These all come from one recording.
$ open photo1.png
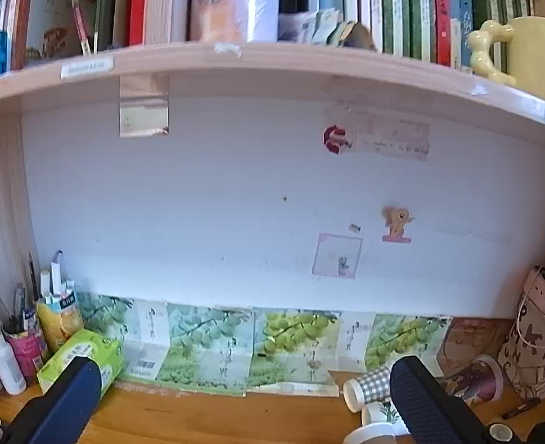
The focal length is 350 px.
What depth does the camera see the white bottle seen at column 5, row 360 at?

15.5 in

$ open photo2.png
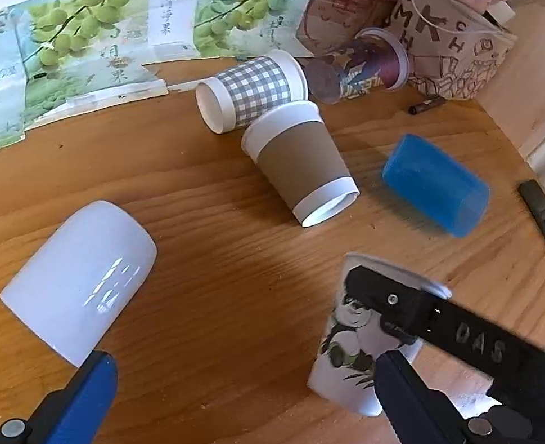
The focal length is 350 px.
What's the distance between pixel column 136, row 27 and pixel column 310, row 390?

16.3 in

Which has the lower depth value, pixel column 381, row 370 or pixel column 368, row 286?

Pixel column 381, row 370

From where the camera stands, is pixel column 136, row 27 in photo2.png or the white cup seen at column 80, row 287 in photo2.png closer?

The white cup seen at column 80, row 287 in photo2.png

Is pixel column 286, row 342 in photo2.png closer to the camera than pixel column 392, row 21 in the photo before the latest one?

Yes

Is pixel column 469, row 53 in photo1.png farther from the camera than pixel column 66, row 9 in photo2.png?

Yes

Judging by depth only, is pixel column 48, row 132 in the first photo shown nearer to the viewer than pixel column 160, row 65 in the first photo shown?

No

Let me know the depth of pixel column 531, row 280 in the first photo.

20.5 in

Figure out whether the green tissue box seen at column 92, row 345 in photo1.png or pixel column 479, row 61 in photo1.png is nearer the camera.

Pixel column 479, row 61 in photo1.png

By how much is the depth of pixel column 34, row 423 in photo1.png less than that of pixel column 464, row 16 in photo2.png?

12.2 in

